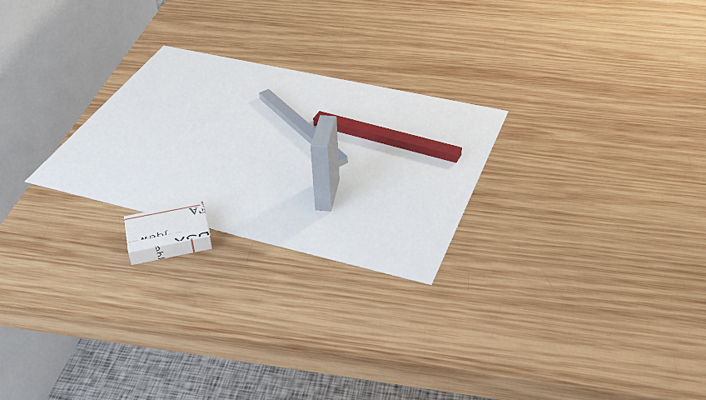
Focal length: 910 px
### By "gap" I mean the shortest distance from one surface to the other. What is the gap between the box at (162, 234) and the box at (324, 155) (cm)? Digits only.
8.9

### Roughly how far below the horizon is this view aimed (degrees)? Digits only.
41

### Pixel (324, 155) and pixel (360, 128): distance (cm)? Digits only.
12.0

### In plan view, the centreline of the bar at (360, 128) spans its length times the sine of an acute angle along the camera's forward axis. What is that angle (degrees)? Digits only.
26

